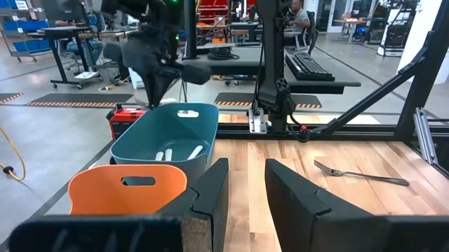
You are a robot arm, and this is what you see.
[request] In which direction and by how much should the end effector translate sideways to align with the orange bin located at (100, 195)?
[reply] Something like 22.3 cm left.
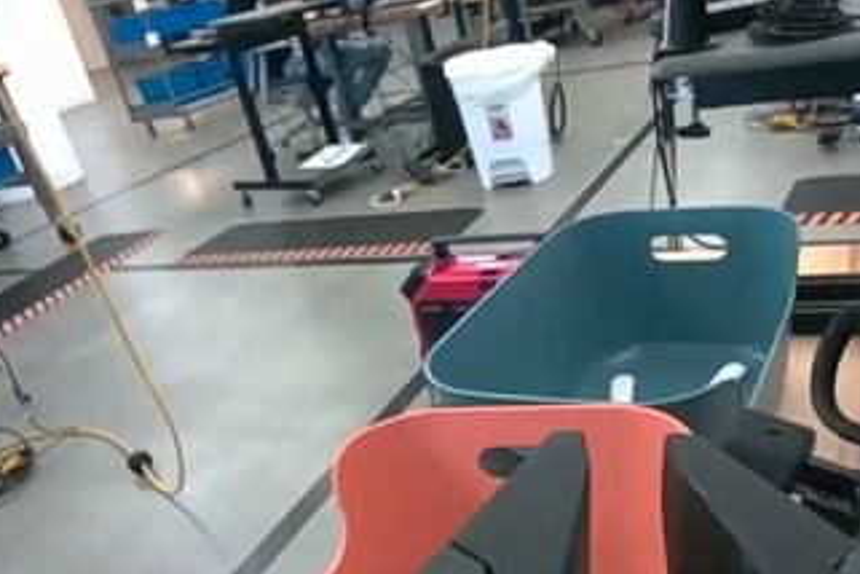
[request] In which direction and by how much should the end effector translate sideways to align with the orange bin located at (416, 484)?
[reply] Something like 8.0 cm left.
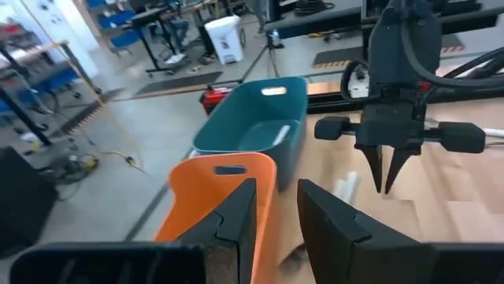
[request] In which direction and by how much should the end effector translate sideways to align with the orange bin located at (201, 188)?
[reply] Something like 10.4 cm left.
